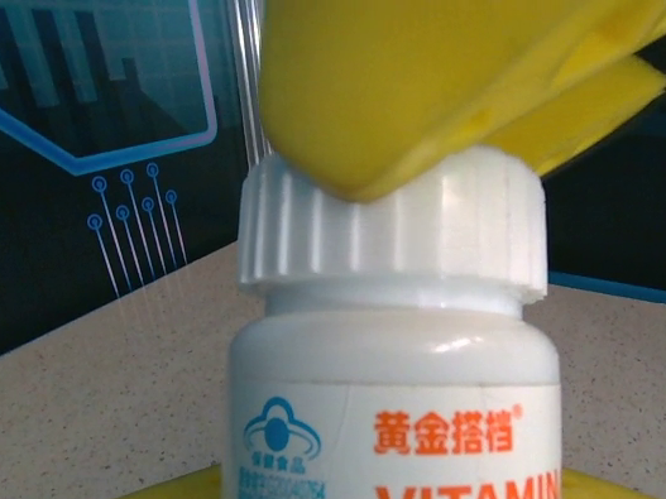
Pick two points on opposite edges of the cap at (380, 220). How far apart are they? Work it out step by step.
Physical span: about 3.8 cm
Endpoints: (240, 215), (544, 226)
Span in pixels = sqrt((544 - 240)^2 + (226 - 215)^2) = 304 px
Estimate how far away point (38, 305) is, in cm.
52.2
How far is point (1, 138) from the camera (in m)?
0.46
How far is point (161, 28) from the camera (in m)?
0.58
